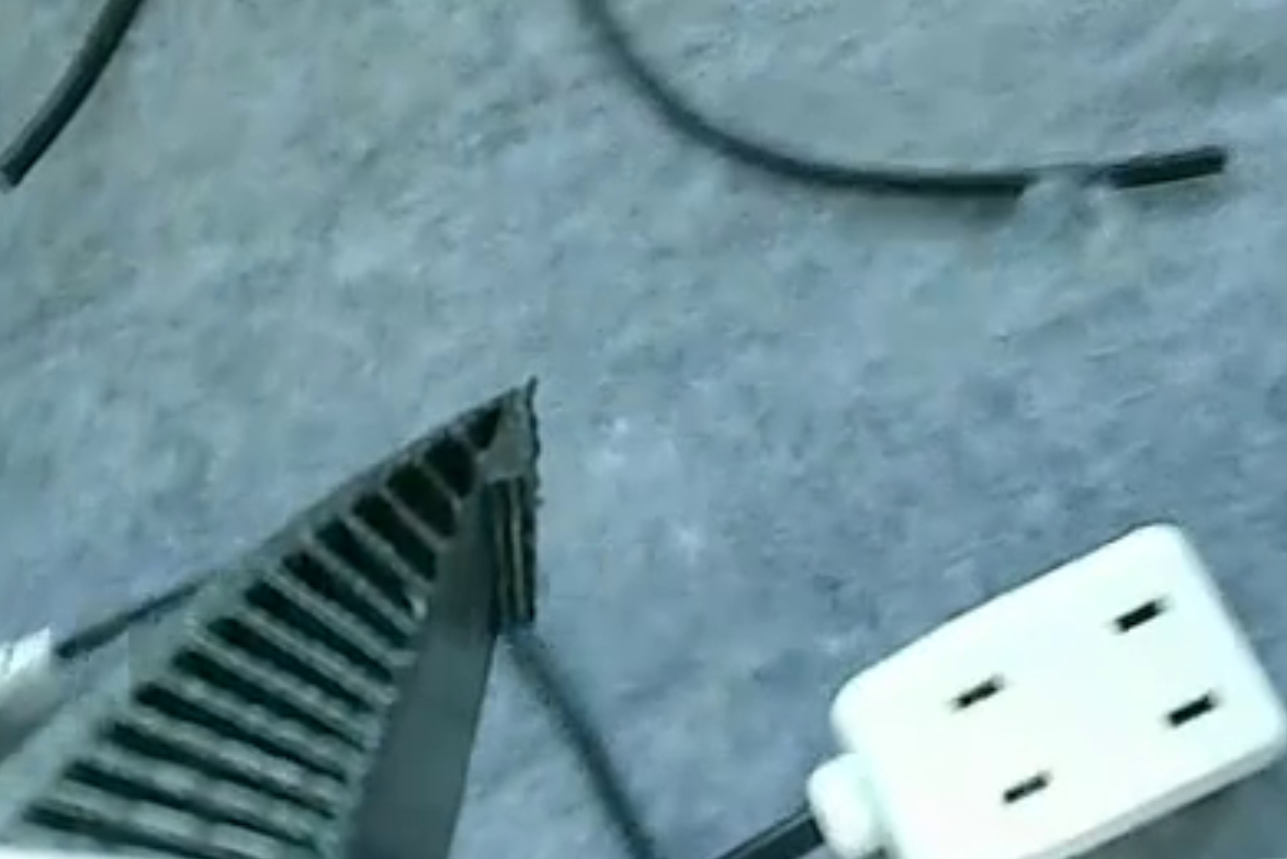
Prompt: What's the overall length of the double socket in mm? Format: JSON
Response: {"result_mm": 59}

